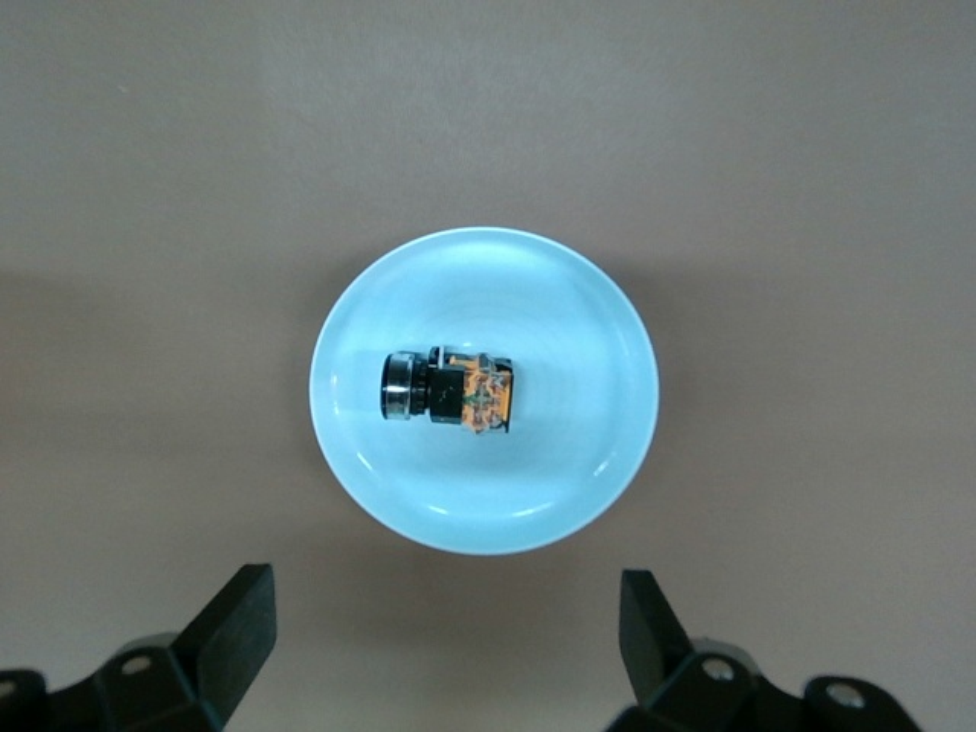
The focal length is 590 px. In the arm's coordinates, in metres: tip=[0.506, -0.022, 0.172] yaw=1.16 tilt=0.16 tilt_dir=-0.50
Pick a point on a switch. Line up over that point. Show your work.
Switch: at (446, 389)
Spot straight below the gripper: (471, 407)
Offset right in the image ≈ -0.012 m
Offset up in the image ≈ 0.010 m
Image right, in the arm's axes = (cos(yaw), sin(yaw)) = (cos(1.16), sin(1.16)) = (0.399, 0.917)
Image up, in the arm's axes = (-sin(yaw), cos(yaw)) = (-0.917, 0.399)
Move = offset right × image right + offset up × image up = -0.012 × (0.399, 0.917) + 0.010 × (-0.917, 0.399) = (-0.014, -0.007) m
Target = tip + move = (0.506, -0.022) + (-0.014, -0.007) = (0.492, -0.029) m
Distance to move = √((-0.014)² + (-0.007)²) = 0.016 m
Lined up to begin with (within 0.02 m)? 0.016 < 0.02, so yes
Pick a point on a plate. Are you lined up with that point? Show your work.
Plate: at (580, 459)
Spot straight below the gripper: (471, 407)
Offset right in the image ≈ 0.060 m
Offset up in the image ≈ -0.039 m
Image right, in the arm's axes = (cos(yaw), sin(yaw)) = (cos(1.16), sin(1.16)) = (0.399, 0.917)
Image up, in the arm's axes = (-sin(yaw), cos(yaw)) = (-0.917, 0.399)
Move = offset right × image right + offset up × image up = 0.060 × (0.399, 0.917) + (-0.039) × (-0.917, 0.399) = (0.060, 0.039) m
Target = tip + move = (0.506, -0.022) + (0.060, 0.039) = (0.566, 0.017) m
Distance to move = √(0.060² + 0.039²) = 0.072 m
Lined up (within 0.02 m)? 0.072 ≥ 0.02, so no
